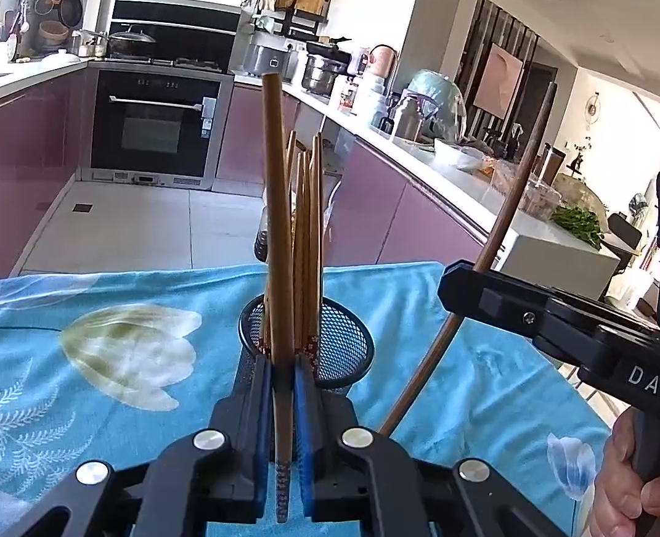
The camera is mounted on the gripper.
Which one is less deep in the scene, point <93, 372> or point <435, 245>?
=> point <93, 372>
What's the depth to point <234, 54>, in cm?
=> 235 centimeters
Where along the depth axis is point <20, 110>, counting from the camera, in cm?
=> 94 centimeters
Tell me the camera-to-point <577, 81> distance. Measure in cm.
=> 373 centimeters
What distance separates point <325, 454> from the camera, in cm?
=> 8 centimeters
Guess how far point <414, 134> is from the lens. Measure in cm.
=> 137 centimeters
